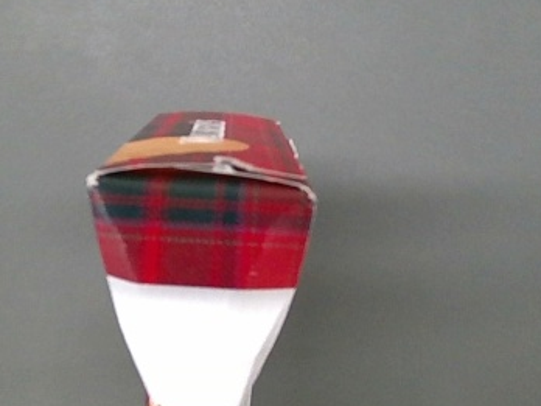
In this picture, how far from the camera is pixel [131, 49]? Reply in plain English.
It's 0.362 m away.

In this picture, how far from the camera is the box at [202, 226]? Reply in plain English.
It's 0.111 m away.

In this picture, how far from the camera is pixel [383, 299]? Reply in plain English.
It's 0.401 m away.

